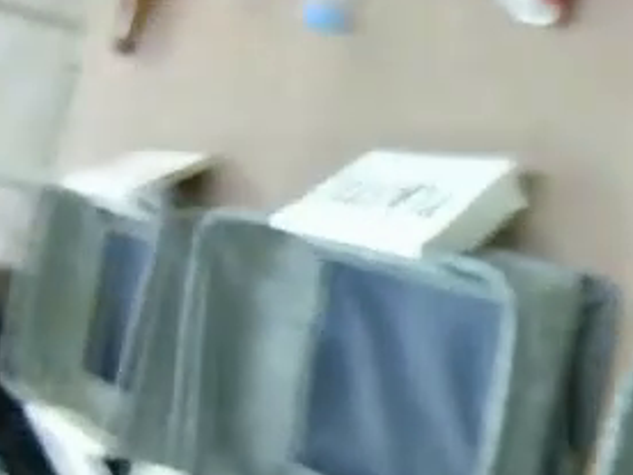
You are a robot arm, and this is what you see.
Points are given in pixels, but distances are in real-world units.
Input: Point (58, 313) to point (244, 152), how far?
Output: 300 millimetres
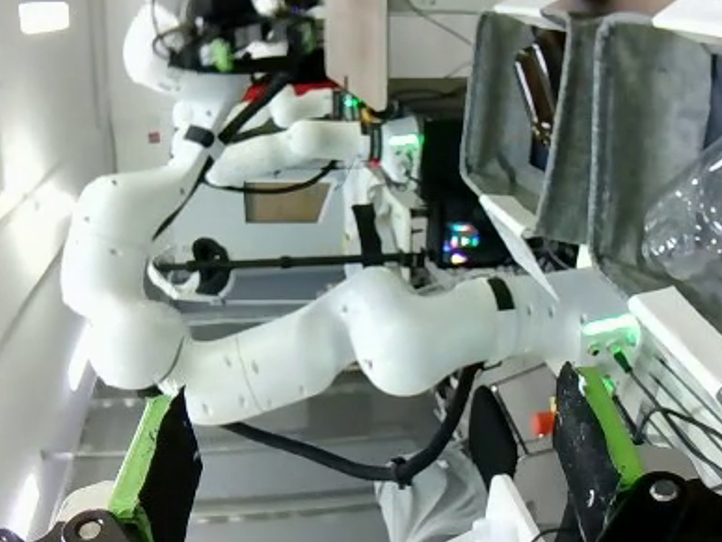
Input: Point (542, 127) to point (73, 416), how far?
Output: 3973 millimetres
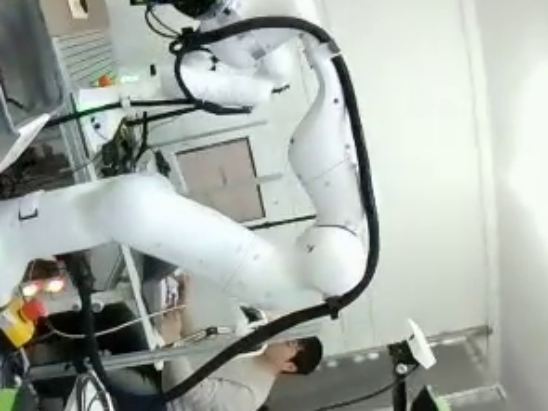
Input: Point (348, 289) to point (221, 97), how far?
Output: 1279 millimetres
